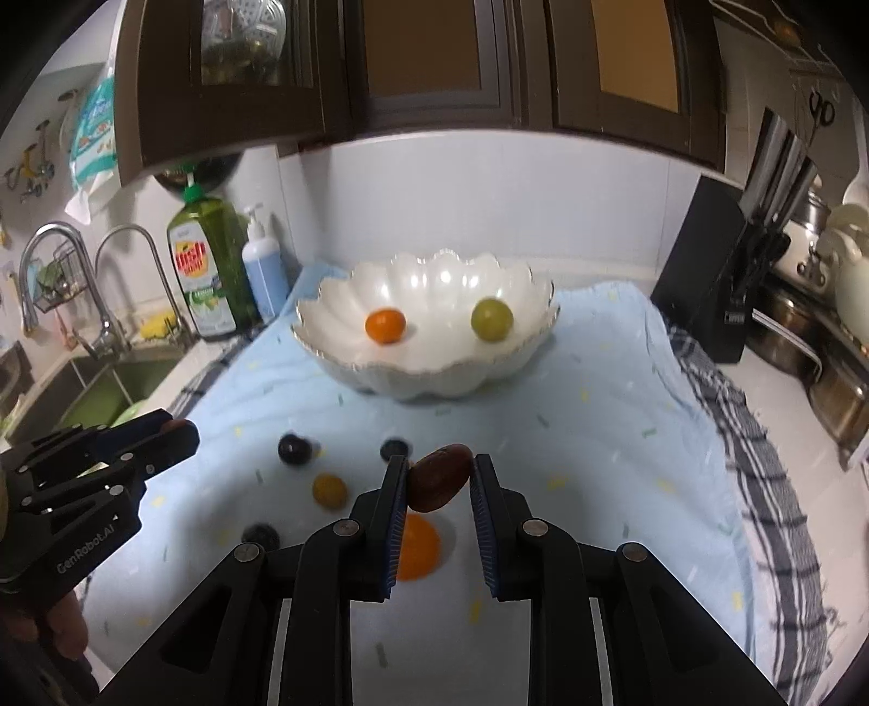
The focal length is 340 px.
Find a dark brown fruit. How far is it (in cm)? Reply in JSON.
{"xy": [439, 478], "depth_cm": 11.9}
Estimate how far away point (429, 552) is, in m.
0.174
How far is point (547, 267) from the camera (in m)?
0.473
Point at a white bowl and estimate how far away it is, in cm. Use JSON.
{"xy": [435, 374], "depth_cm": 25.0}
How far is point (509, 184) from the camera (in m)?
0.408
